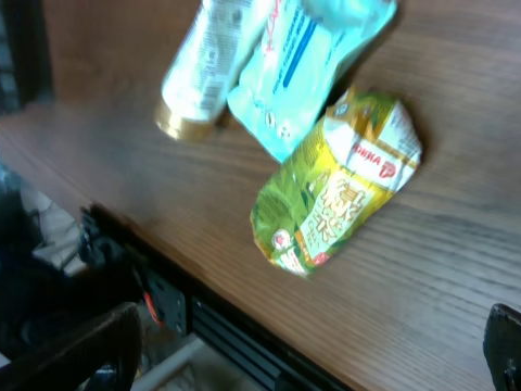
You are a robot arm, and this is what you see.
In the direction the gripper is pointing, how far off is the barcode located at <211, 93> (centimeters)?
19.1
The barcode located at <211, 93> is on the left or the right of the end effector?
left
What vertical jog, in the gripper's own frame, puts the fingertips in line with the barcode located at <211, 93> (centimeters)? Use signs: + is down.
-3.1
